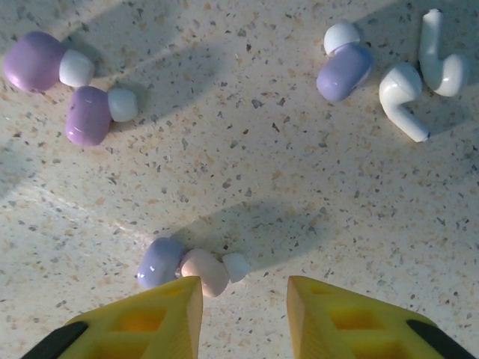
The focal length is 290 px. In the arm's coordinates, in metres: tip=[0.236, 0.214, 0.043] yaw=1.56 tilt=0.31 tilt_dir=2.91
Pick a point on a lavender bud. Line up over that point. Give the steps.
Lavender bud: pixel (159, 261)
Going straight down, the gripper lands at: (239, 255)
Gap right in the image ≈ -0.031 m
Gap up in the image ≈ 0.001 m
Image right, in the arm's axes = (cos(yaw), sin(yaw)) = (cos(1.56), sin(1.56)) = (0.011, 1.000)
Image up, in the arm's axes = (-sin(yaw), cos(yaw)) = (-1.000, 0.011)
Move = gap right · image right + gap up · image up = -0.031 · (0.011, 1.000) + 0.001 · (-1.000, 0.011) = (-0.001, -0.031) m
Target = tip + move = (0.236, 0.214) + (-0.001, -0.031) = (0.235, 0.183) m
Length of the move = √((-0.001)² + (-0.031)²) = 0.031 m
Lined up already (within 0.02 m)? 0.031 ≥ 0.02, so no
